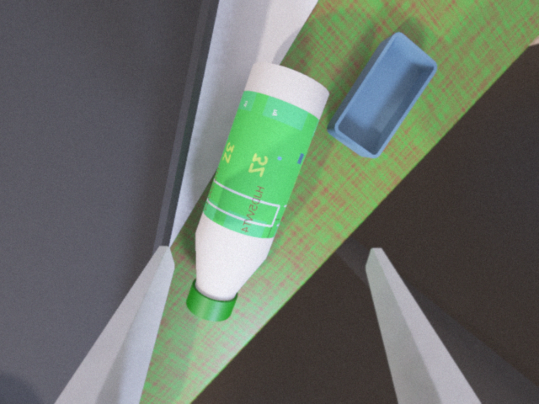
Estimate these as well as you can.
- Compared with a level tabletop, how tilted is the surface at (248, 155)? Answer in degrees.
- Roughly 28°
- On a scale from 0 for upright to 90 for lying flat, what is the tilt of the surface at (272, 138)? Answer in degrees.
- Roughly 85°
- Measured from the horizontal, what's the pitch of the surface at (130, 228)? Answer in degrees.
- Roughly 0°
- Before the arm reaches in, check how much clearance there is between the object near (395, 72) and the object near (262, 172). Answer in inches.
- Roughly 0.6 inches
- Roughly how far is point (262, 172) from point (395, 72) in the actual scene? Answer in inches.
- Roughly 4.8 inches
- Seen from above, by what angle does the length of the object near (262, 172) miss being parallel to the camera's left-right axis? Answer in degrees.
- Roughly 69°
